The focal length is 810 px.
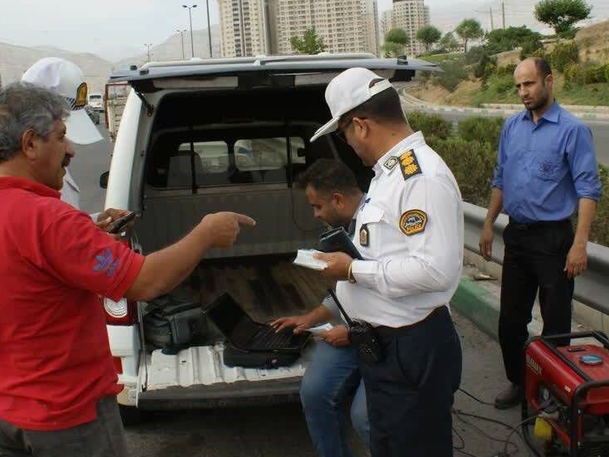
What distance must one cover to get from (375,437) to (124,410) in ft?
6.37

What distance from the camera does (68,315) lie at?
225 cm

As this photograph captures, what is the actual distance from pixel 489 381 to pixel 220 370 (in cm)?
178

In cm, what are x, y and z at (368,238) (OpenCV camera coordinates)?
(21, 3, 274)

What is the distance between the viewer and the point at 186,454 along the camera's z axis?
4178mm

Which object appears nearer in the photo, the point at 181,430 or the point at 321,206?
the point at 321,206

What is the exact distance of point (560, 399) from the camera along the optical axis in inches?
143

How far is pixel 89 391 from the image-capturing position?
90.2 inches

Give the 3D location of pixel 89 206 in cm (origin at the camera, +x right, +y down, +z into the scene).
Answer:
(-337, -35, 1270)

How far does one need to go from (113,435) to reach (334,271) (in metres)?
0.87

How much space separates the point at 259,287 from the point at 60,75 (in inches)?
115

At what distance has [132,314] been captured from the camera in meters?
3.82

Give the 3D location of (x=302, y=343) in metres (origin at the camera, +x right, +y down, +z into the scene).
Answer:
(-0.01, 0.57, 4.09)

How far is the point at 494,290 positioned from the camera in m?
6.12

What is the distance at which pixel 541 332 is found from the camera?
4.82 metres

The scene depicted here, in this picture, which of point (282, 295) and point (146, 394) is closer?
point (146, 394)

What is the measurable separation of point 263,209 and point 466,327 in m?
1.89

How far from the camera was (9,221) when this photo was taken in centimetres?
212

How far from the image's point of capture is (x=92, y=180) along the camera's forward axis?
1682 cm

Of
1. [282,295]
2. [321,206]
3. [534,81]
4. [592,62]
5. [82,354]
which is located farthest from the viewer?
[592,62]

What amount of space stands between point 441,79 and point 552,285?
1923 inches

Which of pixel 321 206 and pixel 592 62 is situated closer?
pixel 321 206

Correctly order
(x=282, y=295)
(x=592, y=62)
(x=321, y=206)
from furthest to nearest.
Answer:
(x=592, y=62) > (x=282, y=295) > (x=321, y=206)
